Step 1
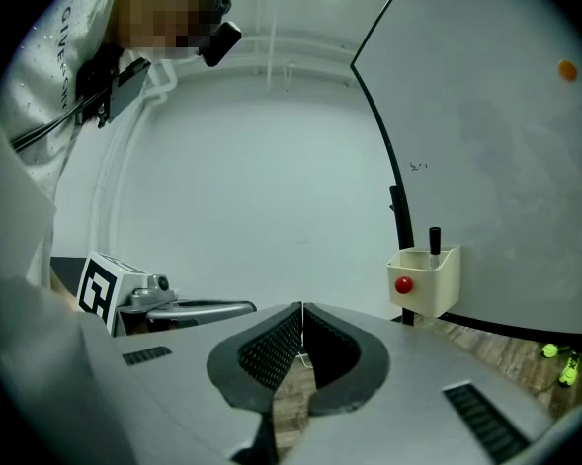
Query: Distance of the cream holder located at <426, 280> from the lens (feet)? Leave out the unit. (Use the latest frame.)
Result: 0.6
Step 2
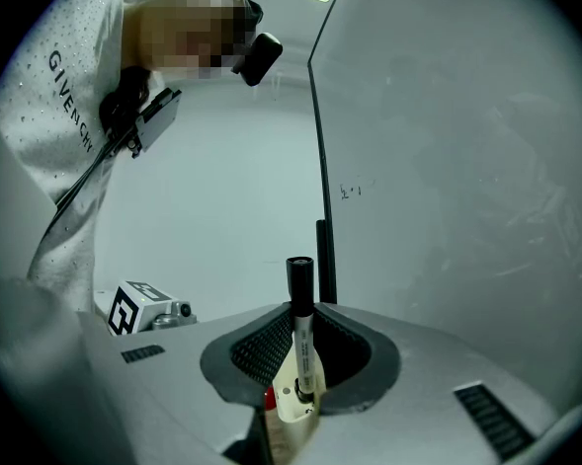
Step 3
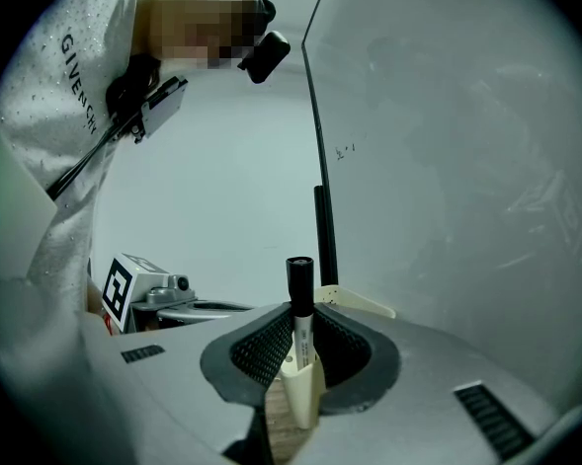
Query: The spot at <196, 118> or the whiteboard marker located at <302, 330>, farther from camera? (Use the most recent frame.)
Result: spot at <196, 118>
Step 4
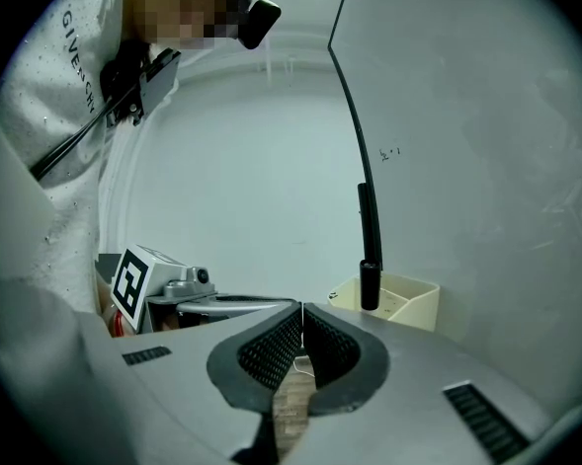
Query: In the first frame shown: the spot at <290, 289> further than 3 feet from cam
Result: yes
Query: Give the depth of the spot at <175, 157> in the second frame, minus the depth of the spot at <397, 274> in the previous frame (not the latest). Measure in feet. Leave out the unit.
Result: 3.7
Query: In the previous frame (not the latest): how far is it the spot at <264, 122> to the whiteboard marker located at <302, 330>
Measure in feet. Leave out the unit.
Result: 6.0
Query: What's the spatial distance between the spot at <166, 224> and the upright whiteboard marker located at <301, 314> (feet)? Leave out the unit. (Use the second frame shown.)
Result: 5.2
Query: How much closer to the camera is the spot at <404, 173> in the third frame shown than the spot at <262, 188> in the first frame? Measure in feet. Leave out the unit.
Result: 4.4
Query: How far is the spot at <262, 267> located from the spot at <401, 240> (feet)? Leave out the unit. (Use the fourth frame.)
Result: 4.3
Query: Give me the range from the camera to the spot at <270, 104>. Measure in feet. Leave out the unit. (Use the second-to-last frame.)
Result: 4.6
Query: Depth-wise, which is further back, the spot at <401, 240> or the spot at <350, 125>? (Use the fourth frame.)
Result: spot at <350, 125>
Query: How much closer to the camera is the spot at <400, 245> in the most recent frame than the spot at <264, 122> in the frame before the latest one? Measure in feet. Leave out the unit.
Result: 3.9
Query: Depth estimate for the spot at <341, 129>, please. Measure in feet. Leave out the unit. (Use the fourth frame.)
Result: 4.8
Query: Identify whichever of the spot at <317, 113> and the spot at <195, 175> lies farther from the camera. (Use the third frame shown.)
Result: spot at <195, 175>
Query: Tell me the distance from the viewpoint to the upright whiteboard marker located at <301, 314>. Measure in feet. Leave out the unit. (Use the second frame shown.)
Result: 0.3
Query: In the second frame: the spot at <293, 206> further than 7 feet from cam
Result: no
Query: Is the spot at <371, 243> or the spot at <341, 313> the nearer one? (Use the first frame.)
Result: spot at <341, 313>
